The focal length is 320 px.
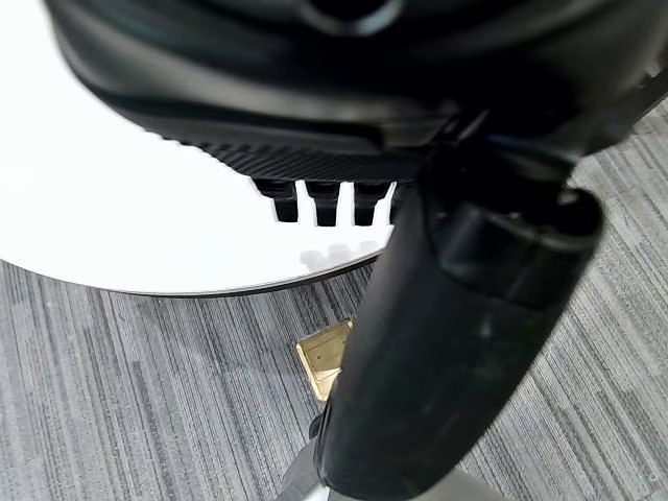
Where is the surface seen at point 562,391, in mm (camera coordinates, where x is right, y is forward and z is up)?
(407, 614, -248)

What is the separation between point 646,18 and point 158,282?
11.54 inches

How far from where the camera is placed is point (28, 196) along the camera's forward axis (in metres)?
0.274

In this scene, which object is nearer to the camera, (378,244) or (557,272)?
(557,272)

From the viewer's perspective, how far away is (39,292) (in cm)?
69.9

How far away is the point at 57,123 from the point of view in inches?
11.59

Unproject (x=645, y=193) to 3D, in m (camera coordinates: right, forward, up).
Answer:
(0.674, 0.724, 0.160)

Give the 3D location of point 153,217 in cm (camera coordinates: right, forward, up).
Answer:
(-16.8, 27.1, 3.9)

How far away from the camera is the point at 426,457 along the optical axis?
69 mm

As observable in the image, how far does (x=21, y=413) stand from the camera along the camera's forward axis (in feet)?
2.078

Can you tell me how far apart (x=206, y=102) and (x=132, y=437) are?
795mm

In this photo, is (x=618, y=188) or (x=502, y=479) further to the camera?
(x=618, y=188)

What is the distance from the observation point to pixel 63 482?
599mm

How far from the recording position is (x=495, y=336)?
4.7cm

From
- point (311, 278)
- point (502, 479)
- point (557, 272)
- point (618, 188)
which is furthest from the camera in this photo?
point (618, 188)

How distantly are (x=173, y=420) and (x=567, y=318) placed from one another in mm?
820

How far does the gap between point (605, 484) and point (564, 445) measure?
9.6 centimetres

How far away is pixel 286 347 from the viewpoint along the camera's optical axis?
65.4cm

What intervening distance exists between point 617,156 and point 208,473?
1.119 metres

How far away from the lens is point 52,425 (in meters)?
0.628

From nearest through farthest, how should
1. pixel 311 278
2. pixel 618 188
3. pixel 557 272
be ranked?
pixel 557 272
pixel 311 278
pixel 618 188

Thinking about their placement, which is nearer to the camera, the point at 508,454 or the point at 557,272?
the point at 557,272

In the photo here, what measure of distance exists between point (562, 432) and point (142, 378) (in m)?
0.830
